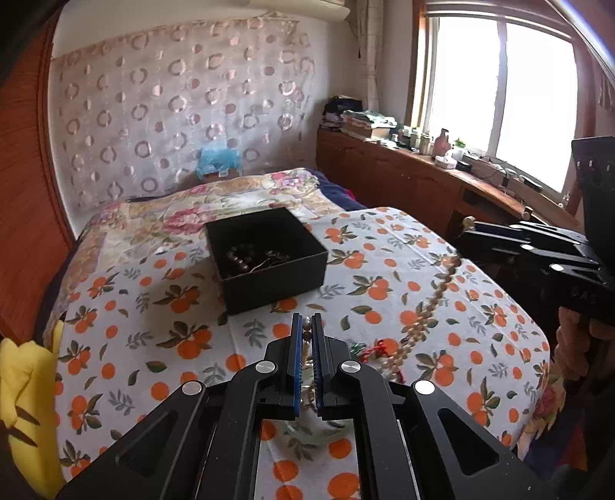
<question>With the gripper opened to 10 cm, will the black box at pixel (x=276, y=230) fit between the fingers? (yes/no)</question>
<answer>no</answer>
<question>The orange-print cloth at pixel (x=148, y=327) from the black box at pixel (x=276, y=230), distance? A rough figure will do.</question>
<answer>23 cm</answer>
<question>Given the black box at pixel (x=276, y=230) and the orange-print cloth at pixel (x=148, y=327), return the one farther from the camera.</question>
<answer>the black box</answer>
